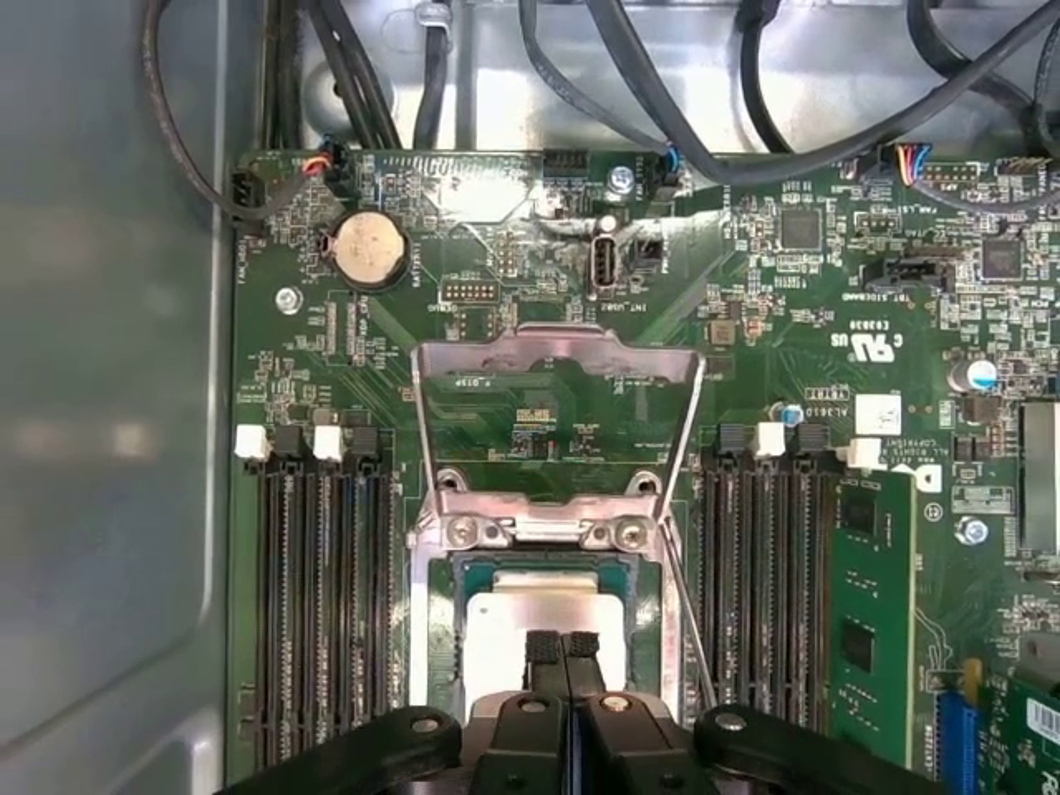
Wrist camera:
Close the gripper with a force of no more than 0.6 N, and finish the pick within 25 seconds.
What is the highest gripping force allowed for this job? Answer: The highest gripping force allowed is 0.6 N.
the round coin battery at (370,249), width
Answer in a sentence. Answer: The round coin battery at (370,249) is approximately 0.9 inches in width.
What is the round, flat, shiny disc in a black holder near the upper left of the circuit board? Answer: It is a coin cell battery.
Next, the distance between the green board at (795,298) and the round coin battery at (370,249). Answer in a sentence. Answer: The Euclidean distance from the green board at (795,298) to the round coin battery at (370,249) measures 4.7 inches.
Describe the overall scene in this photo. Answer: A robot gripper reaches over a green computer motherboard inside a metal case. An open metal bracket stands above the processor socket, with rows of memory slots on both sides. Black cables run across the top of the case.
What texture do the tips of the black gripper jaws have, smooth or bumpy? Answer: Bumpy
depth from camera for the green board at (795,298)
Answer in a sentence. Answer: Relative to the camera, the green board at (795,298) sits at a depth of 7.3 inches.
